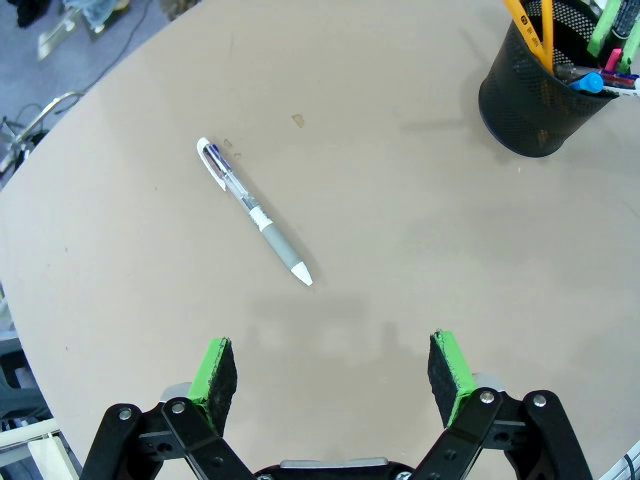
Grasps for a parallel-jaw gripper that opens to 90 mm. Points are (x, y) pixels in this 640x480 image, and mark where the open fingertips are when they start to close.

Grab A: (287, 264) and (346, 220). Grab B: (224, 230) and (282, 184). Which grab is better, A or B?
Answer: B

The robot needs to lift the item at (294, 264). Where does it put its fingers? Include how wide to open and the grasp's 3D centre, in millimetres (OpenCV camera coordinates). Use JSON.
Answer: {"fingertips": [[234, 220], [269, 191]], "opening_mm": 33, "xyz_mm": [-49, -28, 259]}

